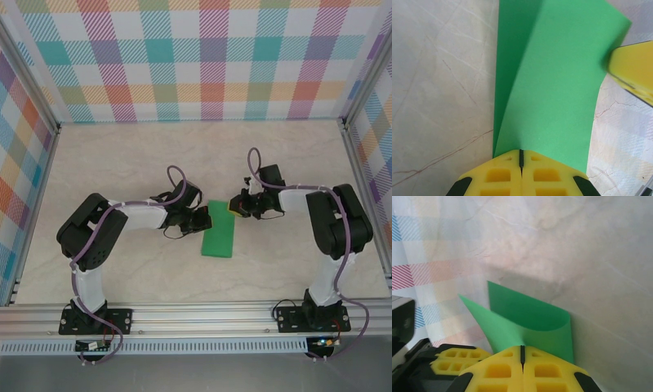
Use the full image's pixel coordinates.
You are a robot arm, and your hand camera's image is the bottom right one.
The distance between the lens and the paper at (527, 312) is 11.0 centimetres.
The distance separating the paper at (527, 312) and the spot at (530, 337) is roughly 2.4 centimetres.
The vector from the spot at (535, 306) to the spot at (619, 310) has a length of 4.8 centimetres.
The distance from the camera to the spot at (486, 288) is 14.9 centimetres.
In the comparison between the spot at (400, 214) and the spot at (535, 306), the closer to the camera is the spot at (535, 306).
Comparing how far the spot at (619, 310) and the spot at (459, 287) are from the camera, the farther is the spot at (459, 287).
The spot at (639, 323) lies at roughly 6.0 centimetres from the camera.
The spot at (530, 337) appears at a camera distance of 8.9 centimetres.
